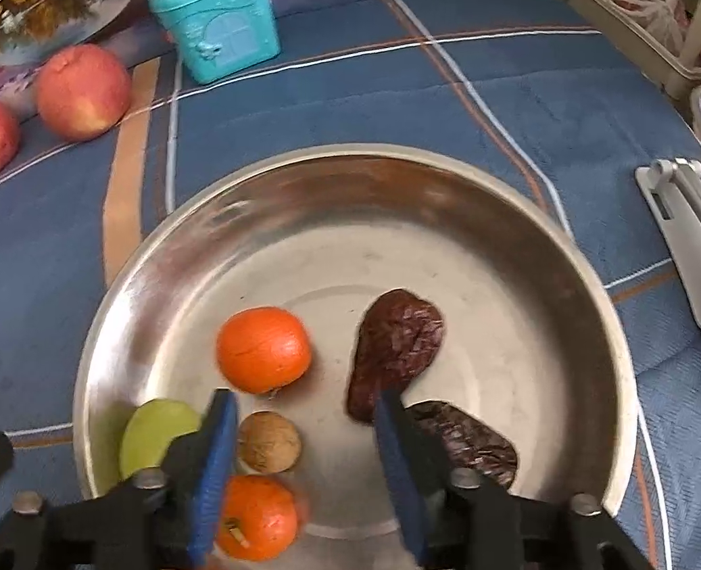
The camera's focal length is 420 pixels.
| pixel (x=453, y=231) observed depth (mm) | 191 |
| measured depth of pixel (x=608, y=348) (mm) | 142 |
| camera range to pixel (x=455, y=355) (mm) | 177 |
| pixel (x=222, y=252) or pixel (x=400, y=298) nearer camera | pixel (x=400, y=298) |
| pixel (x=441, y=265) depth (mm) | 193 |
| pixel (x=5, y=86) z distance from camera (mm) | 259 |
| d(pixel (x=400, y=298), pixel (x=455, y=355)) (mm) | 42 |
| distance pixel (x=222, y=252) to pixel (x=608, y=348) (mm) | 179 |
